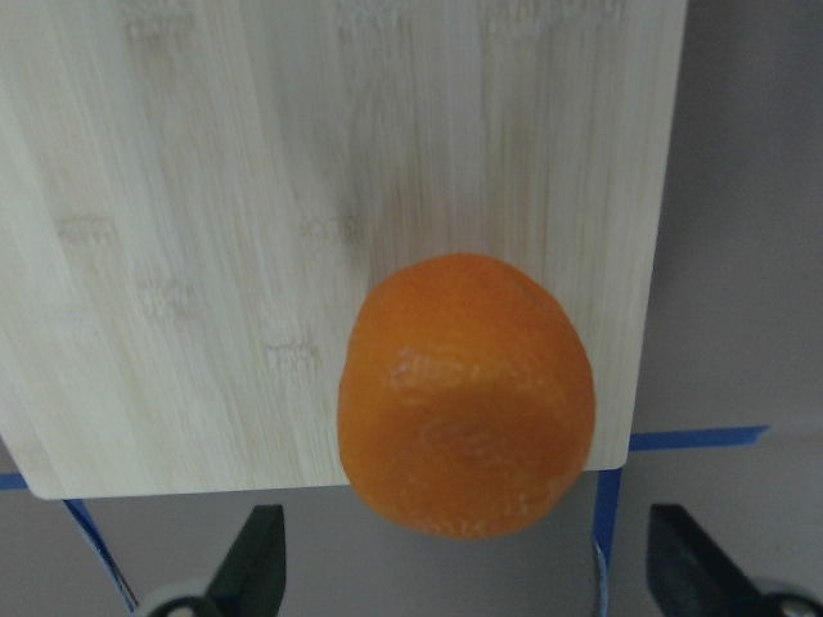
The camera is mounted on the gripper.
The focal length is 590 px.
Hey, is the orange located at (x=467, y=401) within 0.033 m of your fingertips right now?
no
